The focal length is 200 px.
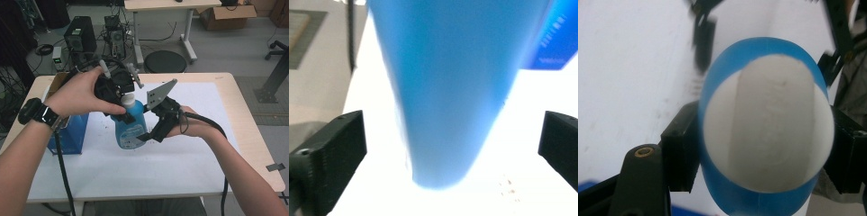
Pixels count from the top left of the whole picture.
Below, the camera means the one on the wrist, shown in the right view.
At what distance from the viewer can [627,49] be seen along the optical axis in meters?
0.375

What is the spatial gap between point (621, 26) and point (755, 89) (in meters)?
0.397

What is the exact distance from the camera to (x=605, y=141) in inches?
14.71

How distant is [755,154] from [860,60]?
0.462m

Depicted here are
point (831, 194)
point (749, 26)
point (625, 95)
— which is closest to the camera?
point (749, 26)

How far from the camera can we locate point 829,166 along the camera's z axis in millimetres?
87

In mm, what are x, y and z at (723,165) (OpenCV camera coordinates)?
(1, 21, 73)

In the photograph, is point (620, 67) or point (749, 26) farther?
point (620, 67)

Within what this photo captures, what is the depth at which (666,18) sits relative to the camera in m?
0.368

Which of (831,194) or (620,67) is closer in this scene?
(620,67)

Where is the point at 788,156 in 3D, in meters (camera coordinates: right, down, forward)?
(0.024, 0.017, 0.069)

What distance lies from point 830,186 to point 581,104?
0.518m

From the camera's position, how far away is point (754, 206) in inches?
3.19

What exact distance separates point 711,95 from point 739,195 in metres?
0.043

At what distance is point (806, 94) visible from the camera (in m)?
0.067

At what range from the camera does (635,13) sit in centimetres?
37.6

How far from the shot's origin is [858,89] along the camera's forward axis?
411 mm

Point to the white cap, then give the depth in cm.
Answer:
[767,130], 6.8 cm
